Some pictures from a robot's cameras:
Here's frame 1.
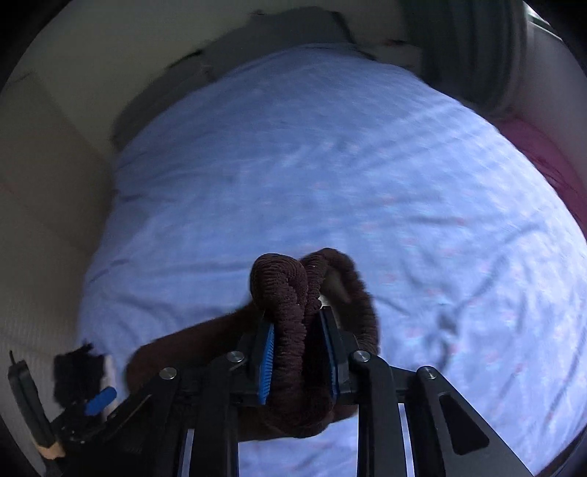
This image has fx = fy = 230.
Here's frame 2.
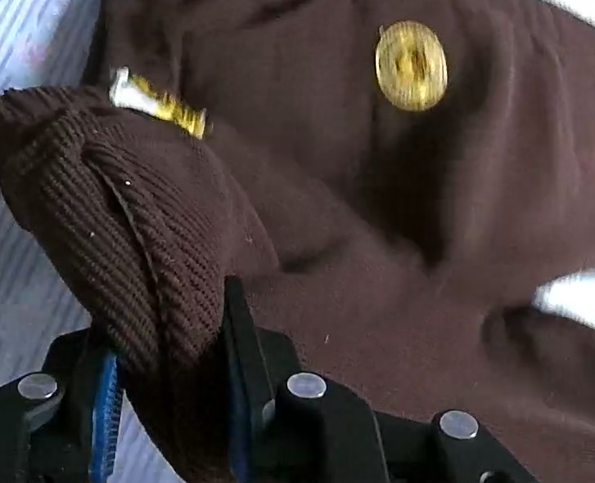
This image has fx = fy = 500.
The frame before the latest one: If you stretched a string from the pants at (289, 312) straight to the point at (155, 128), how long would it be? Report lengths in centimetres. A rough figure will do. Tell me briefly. roughly 139 centimetres
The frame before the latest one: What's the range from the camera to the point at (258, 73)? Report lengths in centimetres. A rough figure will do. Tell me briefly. 89 centimetres from the camera.
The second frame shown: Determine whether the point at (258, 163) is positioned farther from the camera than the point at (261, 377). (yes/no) Yes
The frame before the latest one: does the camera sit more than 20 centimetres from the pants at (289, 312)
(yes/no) No
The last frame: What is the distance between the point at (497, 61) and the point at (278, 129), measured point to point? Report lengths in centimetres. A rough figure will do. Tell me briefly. Approximately 14 centimetres.
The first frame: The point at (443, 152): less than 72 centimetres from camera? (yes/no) Yes
